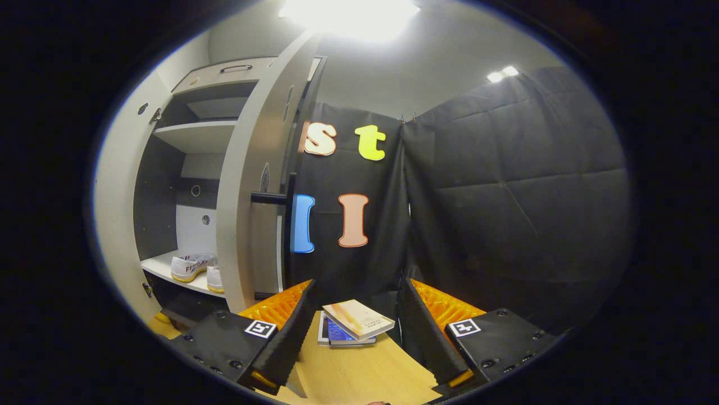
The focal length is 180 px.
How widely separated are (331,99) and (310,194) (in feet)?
2.57

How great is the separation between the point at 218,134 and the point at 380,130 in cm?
97.6

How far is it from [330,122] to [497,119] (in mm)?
911

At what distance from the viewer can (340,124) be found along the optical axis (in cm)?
100.7

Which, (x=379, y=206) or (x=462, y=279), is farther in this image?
(x=379, y=206)

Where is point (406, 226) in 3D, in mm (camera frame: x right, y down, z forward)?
(259, 129, 994)

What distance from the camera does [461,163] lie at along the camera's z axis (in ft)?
2.17

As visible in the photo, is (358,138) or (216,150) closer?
(216,150)

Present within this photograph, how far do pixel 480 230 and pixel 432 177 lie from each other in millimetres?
385

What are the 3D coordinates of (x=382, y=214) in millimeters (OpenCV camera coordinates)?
(125, 50, 1016)

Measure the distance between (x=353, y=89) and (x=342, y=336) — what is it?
166.4 cm

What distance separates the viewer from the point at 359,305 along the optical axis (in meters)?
0.74

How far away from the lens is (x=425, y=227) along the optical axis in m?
0.85

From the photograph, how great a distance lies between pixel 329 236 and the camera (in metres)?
0.91

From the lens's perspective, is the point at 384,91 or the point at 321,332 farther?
the point at 384,91

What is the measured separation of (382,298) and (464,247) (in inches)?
24.73

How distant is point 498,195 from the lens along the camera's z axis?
496mm

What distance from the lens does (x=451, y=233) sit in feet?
2.27

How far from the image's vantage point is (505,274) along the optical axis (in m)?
0.43

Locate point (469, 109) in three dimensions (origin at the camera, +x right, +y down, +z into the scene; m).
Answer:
(0.502, -0.509, 0.607)

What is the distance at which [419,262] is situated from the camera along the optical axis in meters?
0.89
